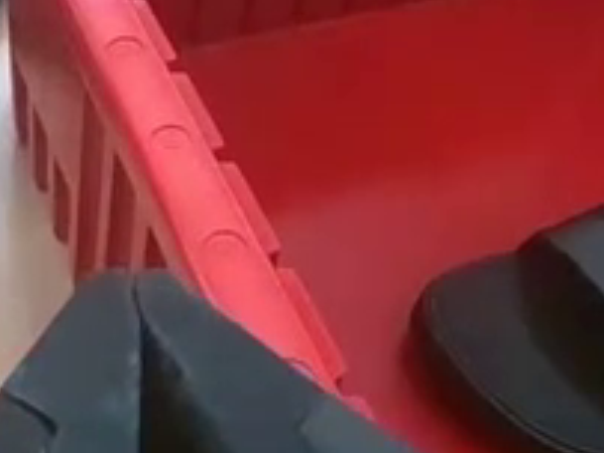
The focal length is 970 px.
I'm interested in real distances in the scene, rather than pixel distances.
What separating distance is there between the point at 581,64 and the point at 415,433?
0.264 m

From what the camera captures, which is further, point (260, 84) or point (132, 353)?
point (260, 84)

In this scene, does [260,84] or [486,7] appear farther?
[486,7]

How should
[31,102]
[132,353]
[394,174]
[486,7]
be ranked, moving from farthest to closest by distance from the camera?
[486,7]
[394,174]
[31,102]
[132,353]

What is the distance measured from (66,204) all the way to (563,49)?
0.320 meters

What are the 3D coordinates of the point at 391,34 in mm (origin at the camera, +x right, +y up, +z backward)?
(48, 110, -574)

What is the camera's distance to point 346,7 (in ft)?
1.862

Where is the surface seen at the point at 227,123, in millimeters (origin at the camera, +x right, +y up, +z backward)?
(-39, 54, -507)

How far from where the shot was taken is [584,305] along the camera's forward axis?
1.370 feet

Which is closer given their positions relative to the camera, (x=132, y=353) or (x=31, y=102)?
(x=132, y=353)

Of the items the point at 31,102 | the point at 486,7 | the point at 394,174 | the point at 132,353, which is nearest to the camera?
the point at 132,353

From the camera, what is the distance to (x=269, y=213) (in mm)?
478

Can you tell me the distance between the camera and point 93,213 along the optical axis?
14.47 inches

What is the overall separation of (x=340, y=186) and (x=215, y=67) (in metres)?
0.097

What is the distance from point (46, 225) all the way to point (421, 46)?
0.246 meters

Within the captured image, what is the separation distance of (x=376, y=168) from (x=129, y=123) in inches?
11.63

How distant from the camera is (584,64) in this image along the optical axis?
589 millimetres

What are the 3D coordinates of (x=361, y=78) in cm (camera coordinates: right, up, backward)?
(3.0, 8.1, -54.8)

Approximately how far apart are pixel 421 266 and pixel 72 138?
0.621 ft

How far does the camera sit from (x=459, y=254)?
490 mm

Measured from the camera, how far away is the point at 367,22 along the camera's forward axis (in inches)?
22.66

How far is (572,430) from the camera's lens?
401 mm

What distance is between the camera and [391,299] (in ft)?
1.525
